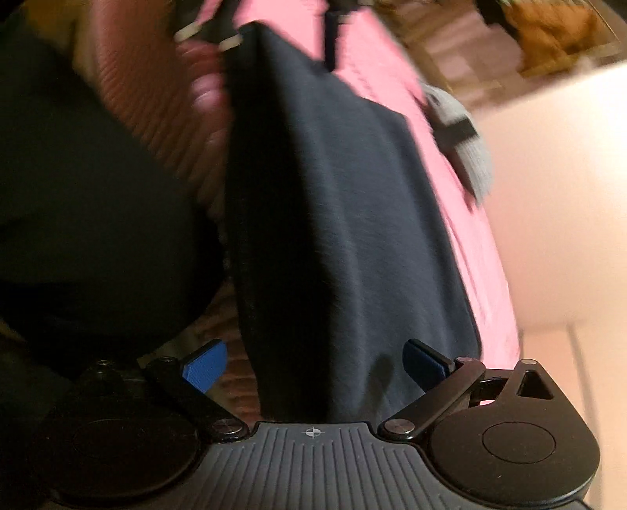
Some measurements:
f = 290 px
which is nearer, the spot at pixel (190, 414) or the spot at pixel (364, 39)
(A) the spot at pixel (364, 39)
(B) the spot at pixel (190, 414)
-> B
Which sits in front relative to the camera, the spot at pixel (501, 183) or the spot at pixel (402, 452)?
(A) the spot at pixel (501, 183)
(B) the spot at pixel (402, 452)
-> B
Figure out whether the spot at pixel (519, 276) or the spot at pixel (441, 62) is nearer the camera.
(A) the spot at pixel (441, 62)
(B) the spot at pixel (519, 276)
-> B
Judging from the image, how far is the spot at pixel (402, 452) from the spot at pixel (552, 288)?
(A) 5.11 m
(B) 1.87 m
(C) 3.09 m
-> B
Can you tell how far the spot at pixel (552, 288) is from the camera?
(A) 0.60 m
(B) 2.71 m
(C) 1.28 m
(D) 5.77 m
-> C
